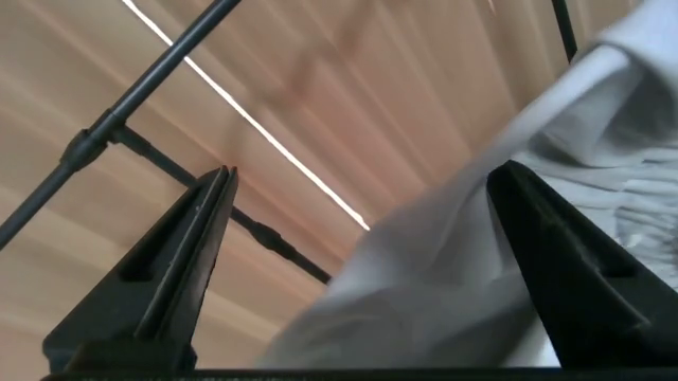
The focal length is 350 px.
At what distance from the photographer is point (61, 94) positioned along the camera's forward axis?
0.57 m

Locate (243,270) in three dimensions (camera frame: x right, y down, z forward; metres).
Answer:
(-0.246, 0.212, 0.895)

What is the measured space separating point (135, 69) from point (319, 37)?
363 mm

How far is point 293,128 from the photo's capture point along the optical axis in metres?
0.79

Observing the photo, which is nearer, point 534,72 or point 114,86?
point 114,86

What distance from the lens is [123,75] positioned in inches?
24.00

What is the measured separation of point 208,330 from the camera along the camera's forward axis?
939mm

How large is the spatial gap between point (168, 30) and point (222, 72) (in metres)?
0.11

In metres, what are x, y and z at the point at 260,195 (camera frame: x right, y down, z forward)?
(-0.189, 0.015, 0.843)

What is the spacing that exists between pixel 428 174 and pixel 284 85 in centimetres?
51.0

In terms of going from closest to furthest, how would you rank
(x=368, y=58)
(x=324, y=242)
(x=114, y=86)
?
1. (x=114, y=86)
2. (x=368, y=58)
3. (x=324, y=242)

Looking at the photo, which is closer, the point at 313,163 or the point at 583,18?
the point at 313,163

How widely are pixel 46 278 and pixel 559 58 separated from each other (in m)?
1.45

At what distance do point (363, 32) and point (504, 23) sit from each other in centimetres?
43.7

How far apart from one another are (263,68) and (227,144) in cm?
17.7

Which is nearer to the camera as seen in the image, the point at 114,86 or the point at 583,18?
the point at 114,86

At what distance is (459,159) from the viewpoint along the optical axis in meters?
1.05

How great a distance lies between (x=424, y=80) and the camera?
894 millimetres

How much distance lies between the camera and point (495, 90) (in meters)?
1.01

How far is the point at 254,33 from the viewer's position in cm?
67.6

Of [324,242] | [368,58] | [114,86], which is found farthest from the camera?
[324,242]

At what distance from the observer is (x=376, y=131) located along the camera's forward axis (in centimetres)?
89.1

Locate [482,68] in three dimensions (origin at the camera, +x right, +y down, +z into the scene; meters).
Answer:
(0.404, -0.338, 0.963)
